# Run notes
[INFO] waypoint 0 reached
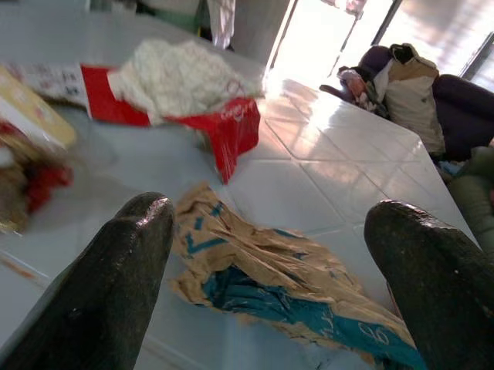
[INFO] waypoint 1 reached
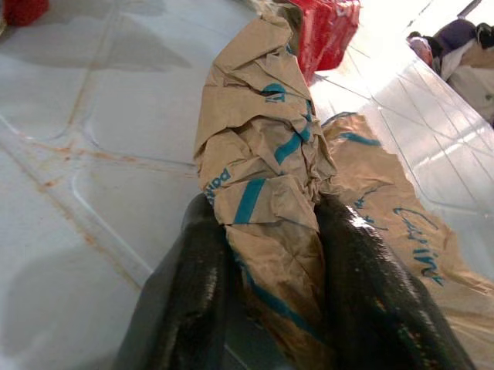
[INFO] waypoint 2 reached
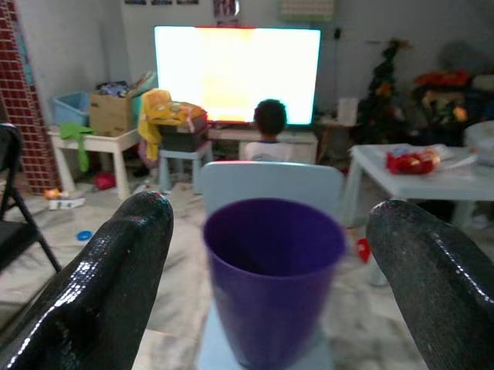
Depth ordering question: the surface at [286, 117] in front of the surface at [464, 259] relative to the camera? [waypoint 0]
No
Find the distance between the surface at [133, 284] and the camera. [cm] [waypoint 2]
6.9 centimetres
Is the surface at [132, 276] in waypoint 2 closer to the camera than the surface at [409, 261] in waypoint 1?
Yes
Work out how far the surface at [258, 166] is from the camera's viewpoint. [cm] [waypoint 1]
7.8 centimetres
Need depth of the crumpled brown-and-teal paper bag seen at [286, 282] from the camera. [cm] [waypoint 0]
13.6 centimetres
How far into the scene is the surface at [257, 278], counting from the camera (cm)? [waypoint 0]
13.9 centimetres
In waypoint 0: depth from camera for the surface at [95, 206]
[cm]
20.0 centimetres
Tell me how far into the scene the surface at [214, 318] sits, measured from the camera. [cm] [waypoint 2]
78.9 centimetres
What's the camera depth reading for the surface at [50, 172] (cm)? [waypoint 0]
16.8 centimetres
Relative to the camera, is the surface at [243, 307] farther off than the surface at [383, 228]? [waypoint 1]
No
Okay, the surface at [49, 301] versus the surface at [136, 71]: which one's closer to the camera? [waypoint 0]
The surface at [49, 301]
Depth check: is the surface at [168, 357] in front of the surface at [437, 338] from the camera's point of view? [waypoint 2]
No
